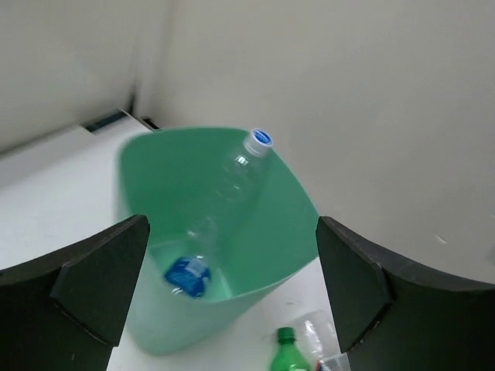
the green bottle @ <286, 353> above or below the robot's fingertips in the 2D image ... Below
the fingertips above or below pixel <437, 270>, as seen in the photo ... Above
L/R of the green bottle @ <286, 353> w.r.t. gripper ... Right
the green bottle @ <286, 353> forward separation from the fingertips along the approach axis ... 15 mm
